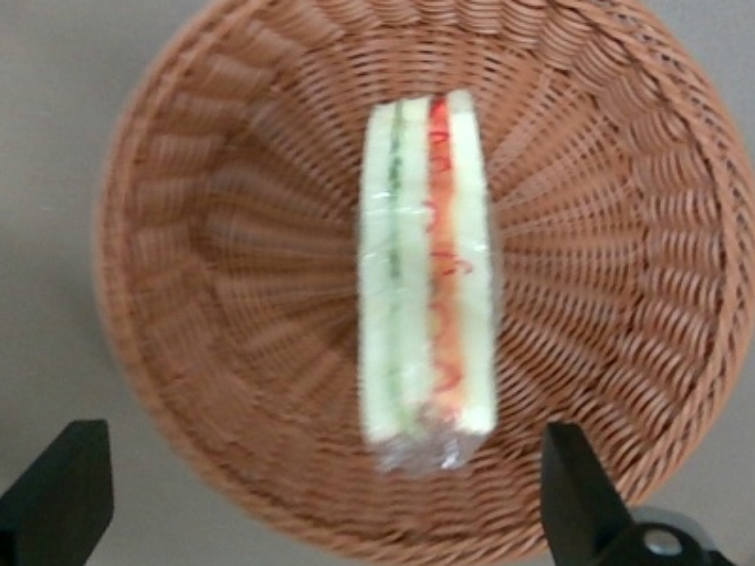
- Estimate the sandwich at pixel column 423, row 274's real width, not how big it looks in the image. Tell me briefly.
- Something like 5.4 centimeters.
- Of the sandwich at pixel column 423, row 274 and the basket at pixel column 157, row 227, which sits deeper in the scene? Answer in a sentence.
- The basket is more distant.
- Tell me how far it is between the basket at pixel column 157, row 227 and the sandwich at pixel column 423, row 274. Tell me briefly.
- Best guess: 14.5 centimeters.
